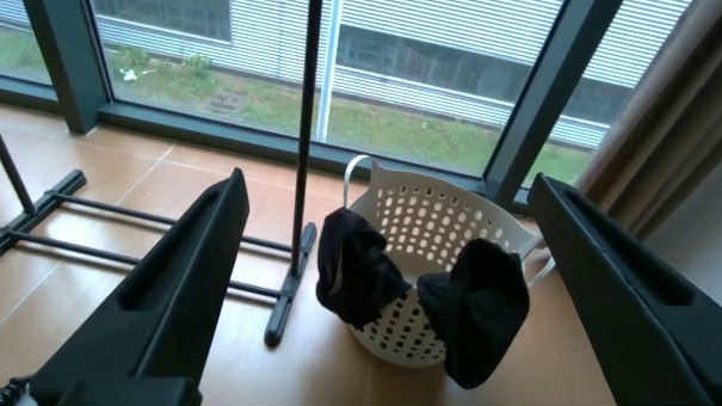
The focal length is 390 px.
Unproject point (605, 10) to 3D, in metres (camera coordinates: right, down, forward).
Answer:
(0.633, -0.498, 0.997)

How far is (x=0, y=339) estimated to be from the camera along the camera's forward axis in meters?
0.774

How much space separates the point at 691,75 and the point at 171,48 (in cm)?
153.6

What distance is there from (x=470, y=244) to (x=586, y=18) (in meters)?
0.737

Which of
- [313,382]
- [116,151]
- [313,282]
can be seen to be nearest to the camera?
[313,382]

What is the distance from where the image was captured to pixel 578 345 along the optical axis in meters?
1.046

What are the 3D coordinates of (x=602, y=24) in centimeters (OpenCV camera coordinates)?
(63.5, -47.0, 101.6)

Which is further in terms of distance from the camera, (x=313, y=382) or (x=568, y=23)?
(x=568, y=23)

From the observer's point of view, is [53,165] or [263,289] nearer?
[263,289]

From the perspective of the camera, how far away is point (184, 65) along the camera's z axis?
1.371 meters

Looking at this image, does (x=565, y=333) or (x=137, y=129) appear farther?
(x=137, y=129)

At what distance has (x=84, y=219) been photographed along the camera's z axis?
104.3cm

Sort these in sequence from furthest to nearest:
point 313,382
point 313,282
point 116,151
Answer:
point 116,151 → point 313,282 → point 313,382

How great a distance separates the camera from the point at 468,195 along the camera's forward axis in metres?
1.003

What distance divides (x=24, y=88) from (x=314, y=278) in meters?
1.293

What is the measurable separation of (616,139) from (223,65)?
4.117 feet

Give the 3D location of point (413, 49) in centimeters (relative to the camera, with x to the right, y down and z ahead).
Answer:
(17.1, -49.7, 125.8)

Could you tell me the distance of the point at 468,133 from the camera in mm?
1420

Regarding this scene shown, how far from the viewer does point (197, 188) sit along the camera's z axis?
122.0 cm

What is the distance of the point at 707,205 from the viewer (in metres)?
1.054

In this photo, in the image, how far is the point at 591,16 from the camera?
39.64 inches

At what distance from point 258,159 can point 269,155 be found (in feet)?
0.133

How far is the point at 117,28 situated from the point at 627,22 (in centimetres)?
161.5
